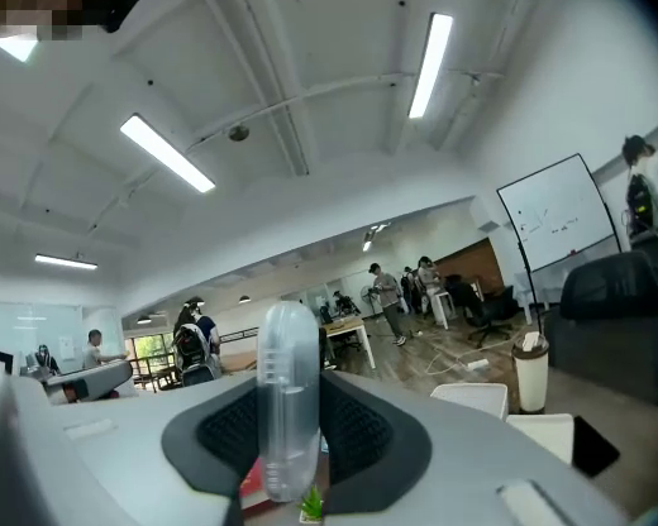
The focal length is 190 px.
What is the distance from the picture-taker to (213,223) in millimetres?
3059

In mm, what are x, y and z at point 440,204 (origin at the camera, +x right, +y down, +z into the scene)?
(1807, -955, 2871)

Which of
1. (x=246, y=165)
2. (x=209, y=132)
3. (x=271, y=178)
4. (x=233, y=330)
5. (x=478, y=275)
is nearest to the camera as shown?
(x=209, y=132)

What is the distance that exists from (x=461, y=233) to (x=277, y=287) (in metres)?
4.698

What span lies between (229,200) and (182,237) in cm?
120.2

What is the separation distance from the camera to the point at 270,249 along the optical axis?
9.606 ft

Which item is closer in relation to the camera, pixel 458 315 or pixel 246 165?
pixel 246 165

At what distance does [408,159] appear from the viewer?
3.022 m

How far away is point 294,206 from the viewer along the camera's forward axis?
9.901 feet

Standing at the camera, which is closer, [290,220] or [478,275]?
[290,220]

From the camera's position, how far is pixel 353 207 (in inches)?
116.08

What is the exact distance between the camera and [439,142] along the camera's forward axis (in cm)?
283.0

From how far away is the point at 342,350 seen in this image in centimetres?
391.4

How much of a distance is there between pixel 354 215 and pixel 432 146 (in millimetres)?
2011

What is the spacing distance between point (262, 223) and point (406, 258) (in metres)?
3.957

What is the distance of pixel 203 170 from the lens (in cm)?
235.2

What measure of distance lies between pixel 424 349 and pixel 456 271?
8.417 ft

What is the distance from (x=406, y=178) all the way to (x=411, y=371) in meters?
2.856

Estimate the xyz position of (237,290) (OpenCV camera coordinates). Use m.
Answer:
(-2.726, 0.791, 5.215)

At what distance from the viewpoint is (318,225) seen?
2.940 meters

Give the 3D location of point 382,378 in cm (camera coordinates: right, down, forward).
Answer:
(73.2, 147.3, 219.6)

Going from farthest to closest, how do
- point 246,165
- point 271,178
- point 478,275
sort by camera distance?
point 478,275
point 271,178
point 246,165
